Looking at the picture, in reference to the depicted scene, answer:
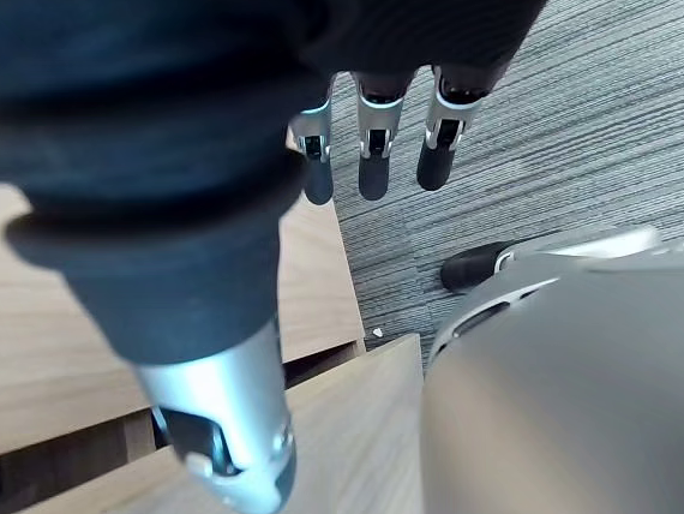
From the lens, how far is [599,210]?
21.16 inches

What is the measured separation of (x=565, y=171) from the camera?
1.825ft

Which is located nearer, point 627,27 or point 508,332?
point 508,332

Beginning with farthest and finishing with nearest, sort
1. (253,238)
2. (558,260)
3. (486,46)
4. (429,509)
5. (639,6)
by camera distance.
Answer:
(639,6) → (558,260) → (429,509) → (486,46) → (253,238)

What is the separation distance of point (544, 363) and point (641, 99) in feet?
2.02

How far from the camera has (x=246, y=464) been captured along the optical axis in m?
0.07

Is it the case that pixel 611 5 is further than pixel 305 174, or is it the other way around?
pixel 611 5

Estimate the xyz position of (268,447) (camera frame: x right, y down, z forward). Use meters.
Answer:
(-0.014, 0.036, 0.068)

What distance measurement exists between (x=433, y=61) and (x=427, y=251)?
0.55 m

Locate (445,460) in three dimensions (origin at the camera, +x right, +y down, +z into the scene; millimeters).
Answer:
(30, 59, 105)

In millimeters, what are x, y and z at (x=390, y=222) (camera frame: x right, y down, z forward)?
(81, -58, 632)

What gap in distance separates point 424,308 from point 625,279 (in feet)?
1.62

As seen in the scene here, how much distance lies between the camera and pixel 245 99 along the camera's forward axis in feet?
0.15

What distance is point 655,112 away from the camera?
0.53 m

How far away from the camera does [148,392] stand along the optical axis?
2.40 inches

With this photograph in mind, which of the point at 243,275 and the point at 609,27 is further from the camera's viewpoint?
the point at 609,27

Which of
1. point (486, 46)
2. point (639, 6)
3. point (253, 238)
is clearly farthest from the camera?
point (639, 6)

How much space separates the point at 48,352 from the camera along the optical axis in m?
0.14

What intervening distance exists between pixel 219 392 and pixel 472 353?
0.09 m

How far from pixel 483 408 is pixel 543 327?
0.03 meters

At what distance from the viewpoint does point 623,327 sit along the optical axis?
0.10 metres

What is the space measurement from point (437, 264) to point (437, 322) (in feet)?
0.30

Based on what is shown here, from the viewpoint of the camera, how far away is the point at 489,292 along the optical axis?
0.18 m
